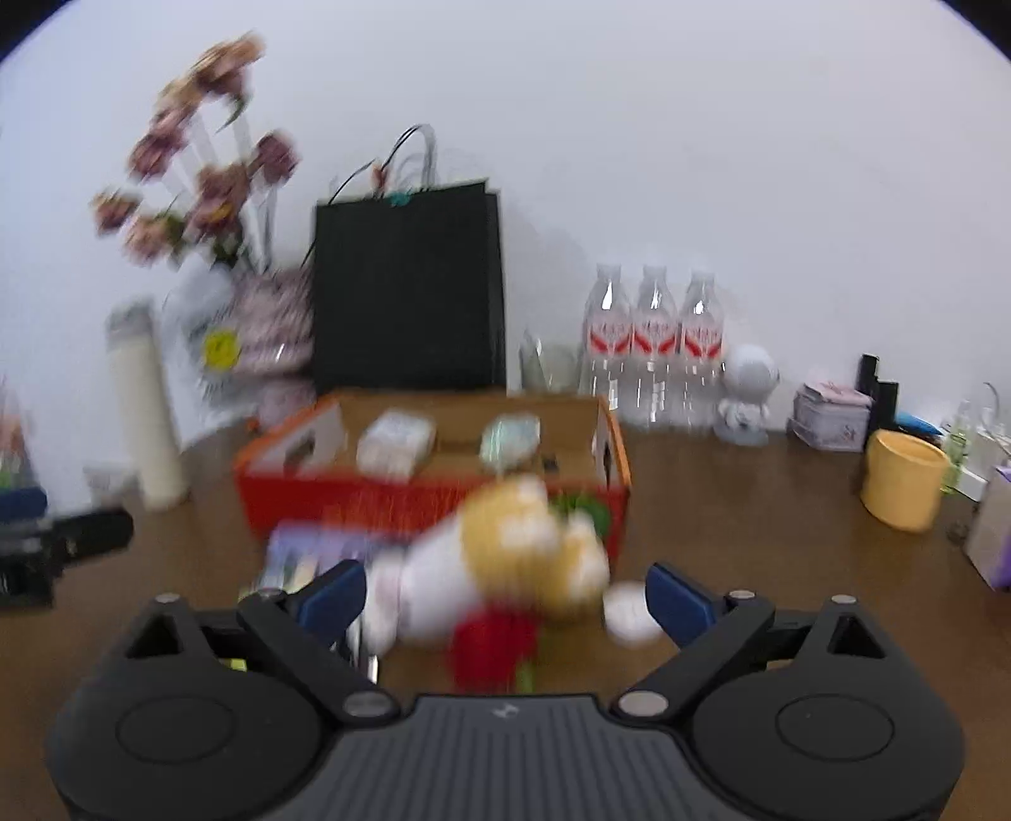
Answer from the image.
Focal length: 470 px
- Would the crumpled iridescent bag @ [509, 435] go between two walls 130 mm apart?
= Yes.
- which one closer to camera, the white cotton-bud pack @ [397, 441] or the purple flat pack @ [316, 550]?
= purple flat pack
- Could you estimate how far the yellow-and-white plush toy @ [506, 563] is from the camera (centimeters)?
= 23.4
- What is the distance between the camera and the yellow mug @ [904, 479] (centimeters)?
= 34.4
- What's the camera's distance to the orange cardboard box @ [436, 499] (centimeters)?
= 33.7
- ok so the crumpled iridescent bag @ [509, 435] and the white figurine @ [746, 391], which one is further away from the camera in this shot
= white figurine
